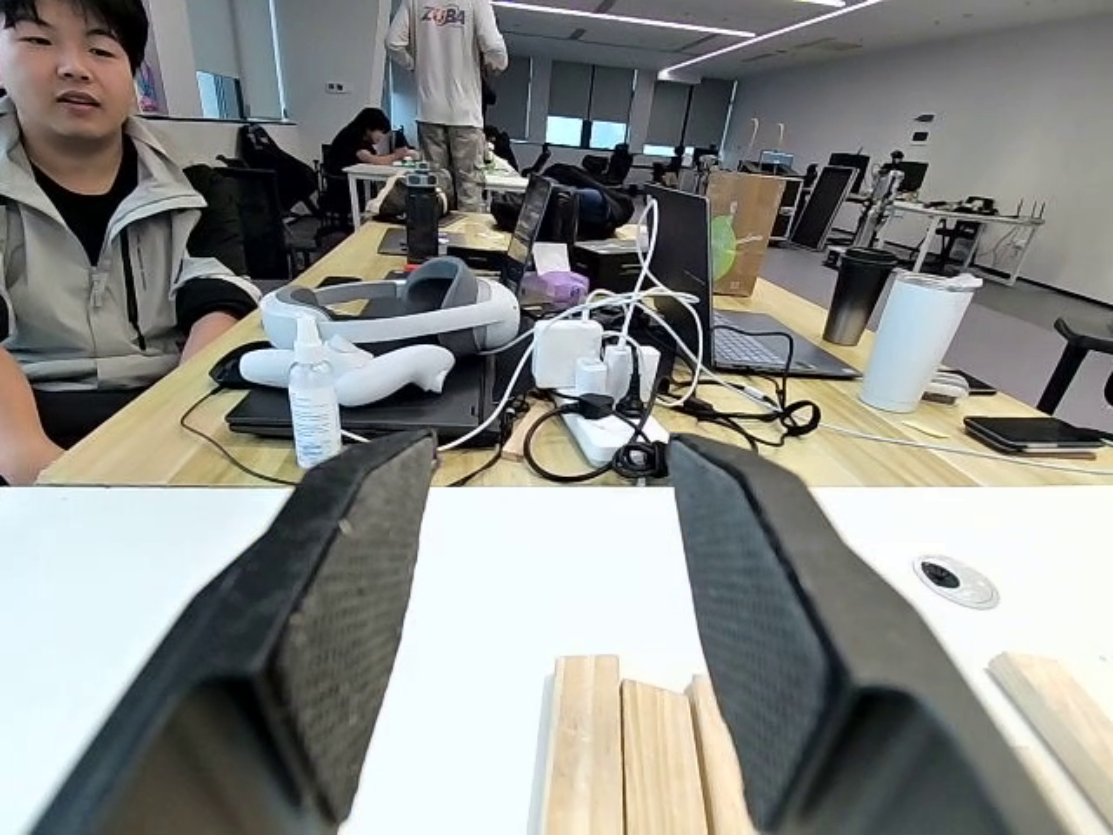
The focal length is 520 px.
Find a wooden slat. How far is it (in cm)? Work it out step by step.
Location: (585, 729)
Opposite edges: (548, 745), (619, 745)
Span in pixels = 619 - 548 = 71 px
True span ≈ 3.3 cm
Depth = focal length * true span / span in pixels = 520 * 3.3 / 71 = 24.2 cm
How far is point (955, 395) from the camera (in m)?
0.753
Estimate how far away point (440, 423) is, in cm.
51.6
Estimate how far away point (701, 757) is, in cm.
24.8
